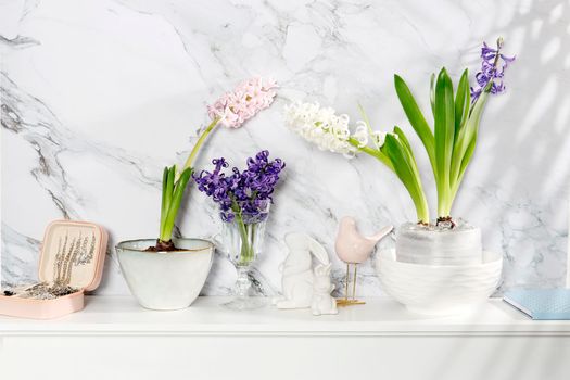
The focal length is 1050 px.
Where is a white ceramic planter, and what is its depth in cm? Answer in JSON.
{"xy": [439, 283], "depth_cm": 146.9}
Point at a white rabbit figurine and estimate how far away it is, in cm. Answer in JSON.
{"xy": [300, 270], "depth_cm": 153.5}
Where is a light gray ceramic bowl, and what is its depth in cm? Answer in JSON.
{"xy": [165, 271], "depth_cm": 148.2}
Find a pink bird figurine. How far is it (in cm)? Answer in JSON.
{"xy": [354, 251], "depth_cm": 153.8}
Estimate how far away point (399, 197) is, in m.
1.596
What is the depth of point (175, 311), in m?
1.516
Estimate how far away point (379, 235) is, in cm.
155.7
